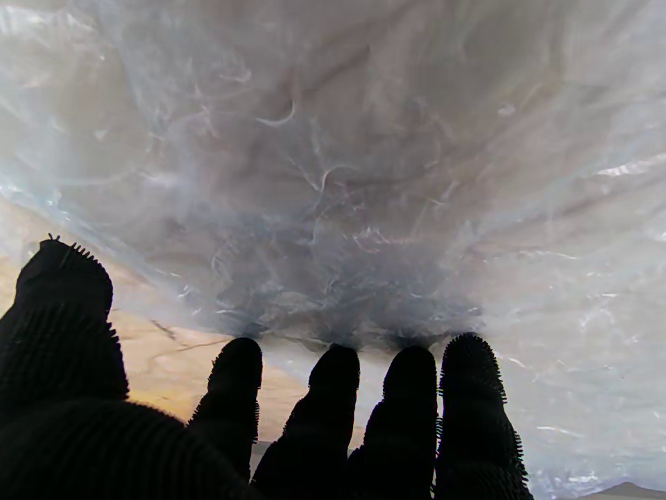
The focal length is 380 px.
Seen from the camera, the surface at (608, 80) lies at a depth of 6.6 cm.
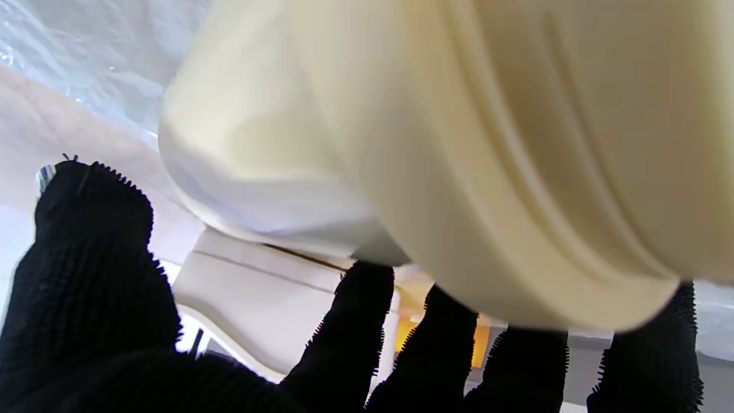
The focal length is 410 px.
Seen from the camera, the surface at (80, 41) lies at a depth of 17.4 cm.
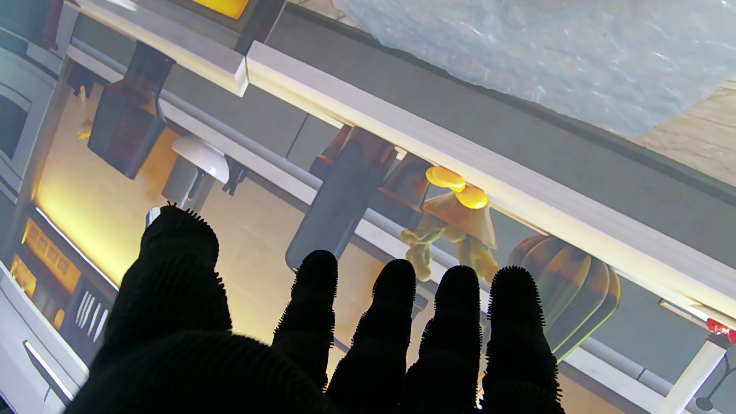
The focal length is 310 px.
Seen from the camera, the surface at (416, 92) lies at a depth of 47.6 cm.
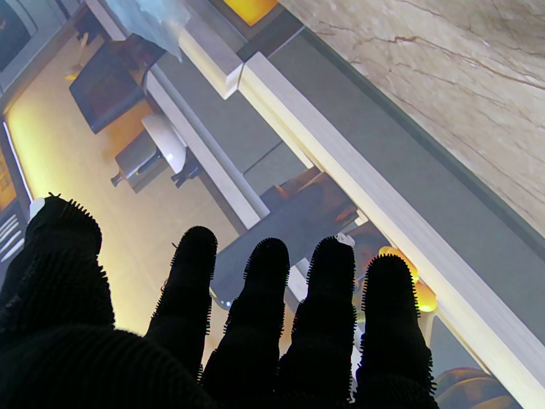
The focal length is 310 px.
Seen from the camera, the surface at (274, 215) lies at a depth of 48.4 cm.
